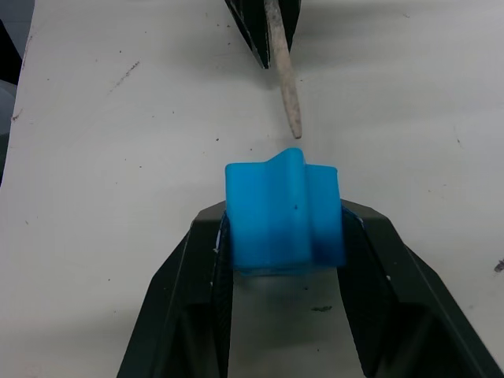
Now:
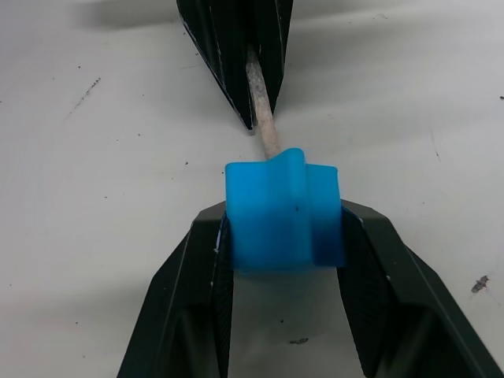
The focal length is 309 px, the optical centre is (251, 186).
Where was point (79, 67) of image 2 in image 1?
[119, 51]
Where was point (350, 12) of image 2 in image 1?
out of view
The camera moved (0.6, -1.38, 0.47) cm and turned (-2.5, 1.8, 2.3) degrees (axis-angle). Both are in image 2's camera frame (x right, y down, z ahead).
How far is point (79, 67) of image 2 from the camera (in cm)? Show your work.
In image 1: (119, 51)
Lens distortion: small
Without the rotation = (119, 51) rotated by (2.5, -1.8, -2.3) degrees = (99, 38)
Parallax in y = 38 - 67 = -29 px
Pixels from centre = 38 - 186 = -148 px
Depth = (focal length × move down - pixels from centre × move ahead) / parallax = (309 × (-1.38) - (-148) × 0.47) / (-29) = (-426.42 - (-69.56)) / (-29) = -356.86 / (-29) = 12.3 cm
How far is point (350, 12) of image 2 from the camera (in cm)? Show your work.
In image 1: out of view, so can't triangulate
Estimated depth ≈ 13.9 cm
